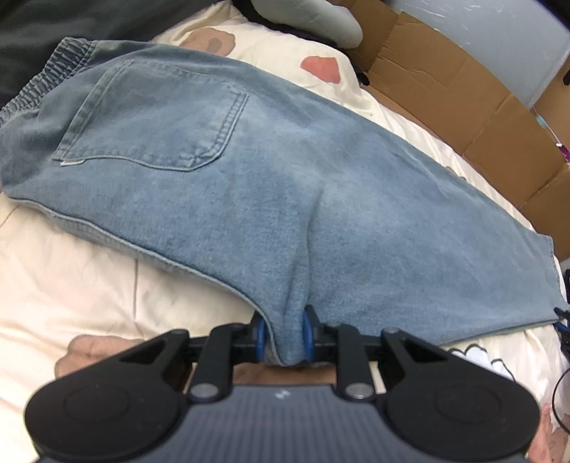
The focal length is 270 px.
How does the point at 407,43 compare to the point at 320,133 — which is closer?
the point at 320,133

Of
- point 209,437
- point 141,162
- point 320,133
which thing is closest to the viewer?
point 209,437

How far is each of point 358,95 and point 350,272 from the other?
330mm

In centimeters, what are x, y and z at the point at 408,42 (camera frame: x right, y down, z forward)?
(27.3, -45.7, 40.6)

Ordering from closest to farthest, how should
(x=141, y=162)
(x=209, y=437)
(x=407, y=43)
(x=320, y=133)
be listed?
(x=209, y=437)
(x=141, y=162)
(x=320, y=133)
(x=407, y=43)

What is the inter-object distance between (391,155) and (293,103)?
14.2 cm

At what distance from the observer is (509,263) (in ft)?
1.03

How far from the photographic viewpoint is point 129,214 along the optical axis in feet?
0.46

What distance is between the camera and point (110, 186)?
147mm

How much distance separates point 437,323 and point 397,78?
56.1 cm

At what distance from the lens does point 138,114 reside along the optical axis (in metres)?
0.20

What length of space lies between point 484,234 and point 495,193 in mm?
229

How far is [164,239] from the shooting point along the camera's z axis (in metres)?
0.14

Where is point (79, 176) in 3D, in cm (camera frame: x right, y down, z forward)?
(-15.4, -5.1, 14.3)

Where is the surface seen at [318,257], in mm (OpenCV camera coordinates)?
(22, 9, 187)

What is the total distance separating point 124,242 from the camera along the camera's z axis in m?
0.13

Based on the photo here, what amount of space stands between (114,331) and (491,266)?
427 mm

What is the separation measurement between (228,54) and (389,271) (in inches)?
12.99

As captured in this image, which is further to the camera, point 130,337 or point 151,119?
point 151,119

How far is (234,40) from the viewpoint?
0.28 meters

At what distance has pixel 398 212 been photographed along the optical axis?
0.836 ft

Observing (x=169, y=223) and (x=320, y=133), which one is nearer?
(x=169, y=223)

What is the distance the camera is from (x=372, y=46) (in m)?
0.46
